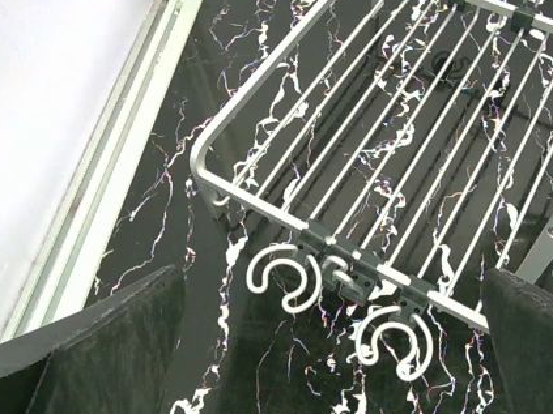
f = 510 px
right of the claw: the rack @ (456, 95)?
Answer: yes
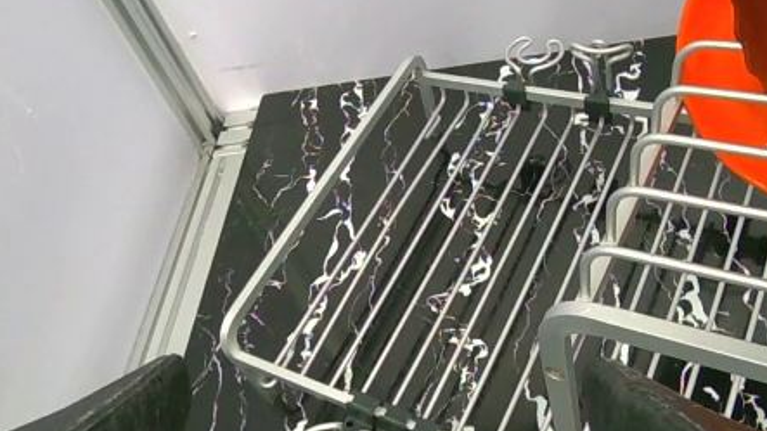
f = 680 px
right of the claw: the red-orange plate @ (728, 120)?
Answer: yes
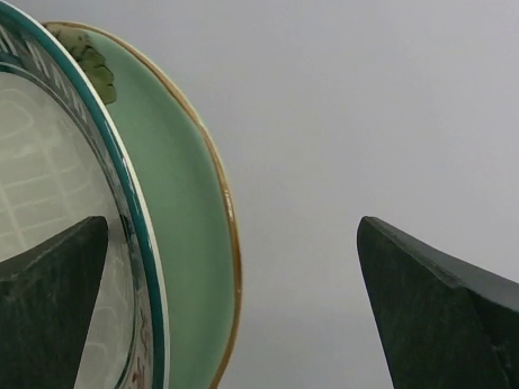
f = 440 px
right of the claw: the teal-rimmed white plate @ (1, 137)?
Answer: no
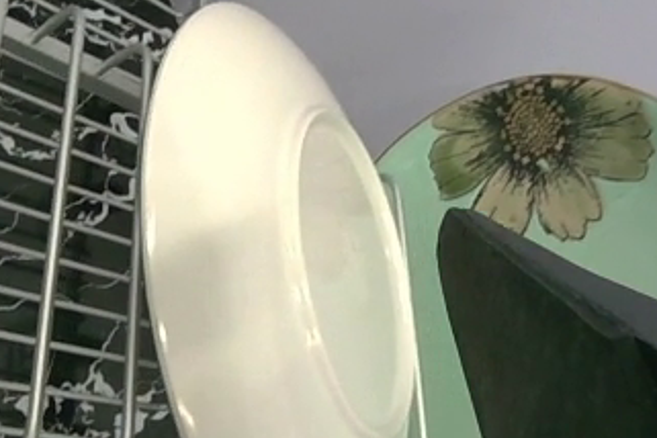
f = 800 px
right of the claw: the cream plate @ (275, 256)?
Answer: yes
